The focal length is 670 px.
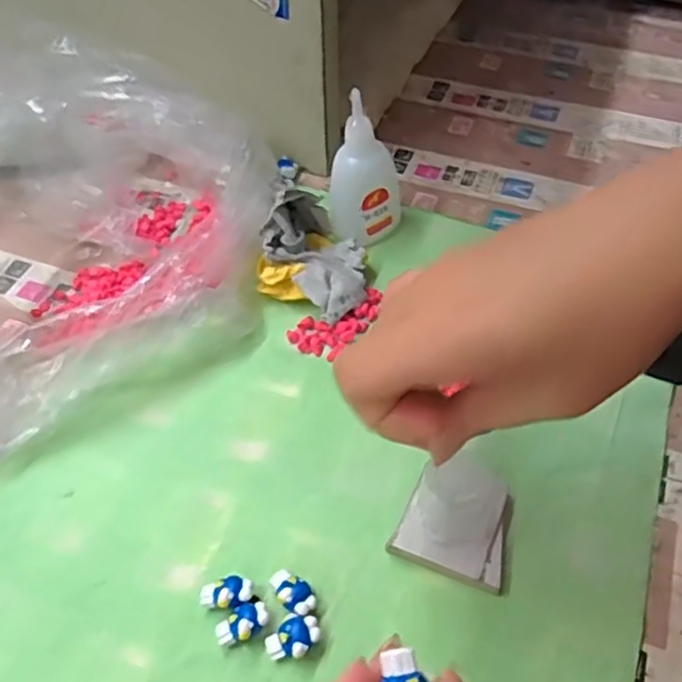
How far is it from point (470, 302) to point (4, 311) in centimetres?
29.5

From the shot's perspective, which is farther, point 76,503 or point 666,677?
point 76,503

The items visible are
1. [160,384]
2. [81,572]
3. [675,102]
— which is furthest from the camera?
[675,102]

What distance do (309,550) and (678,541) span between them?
164 millimetres

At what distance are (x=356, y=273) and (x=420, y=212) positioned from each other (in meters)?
0.082

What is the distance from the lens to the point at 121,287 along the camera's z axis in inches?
15.73

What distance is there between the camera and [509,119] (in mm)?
503

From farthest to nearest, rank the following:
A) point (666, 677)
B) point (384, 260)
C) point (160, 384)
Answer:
point (384, 260), point (160, 384), point (666, 677)

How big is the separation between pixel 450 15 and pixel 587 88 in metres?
0.152

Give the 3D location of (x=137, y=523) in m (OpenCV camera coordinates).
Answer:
(-0.095, 0.085, 0.311)

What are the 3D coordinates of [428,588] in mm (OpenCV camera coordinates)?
(37, 106, 287)

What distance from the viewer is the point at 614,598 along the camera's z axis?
0.283m

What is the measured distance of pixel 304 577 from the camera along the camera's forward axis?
292 millimetres

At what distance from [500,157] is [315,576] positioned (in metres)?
0.322

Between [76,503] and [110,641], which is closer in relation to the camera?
[110,641]

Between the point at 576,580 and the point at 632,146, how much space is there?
323 millimetres

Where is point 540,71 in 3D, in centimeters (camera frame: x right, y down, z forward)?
(16.0, -21.7, 53.7)

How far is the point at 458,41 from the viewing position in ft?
1.874

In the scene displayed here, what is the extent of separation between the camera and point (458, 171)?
1.535 feet

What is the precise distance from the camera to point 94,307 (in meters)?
0.324

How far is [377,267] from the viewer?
0.411 m

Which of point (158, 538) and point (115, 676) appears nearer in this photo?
point (115, 676)

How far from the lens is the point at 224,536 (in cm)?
30.5
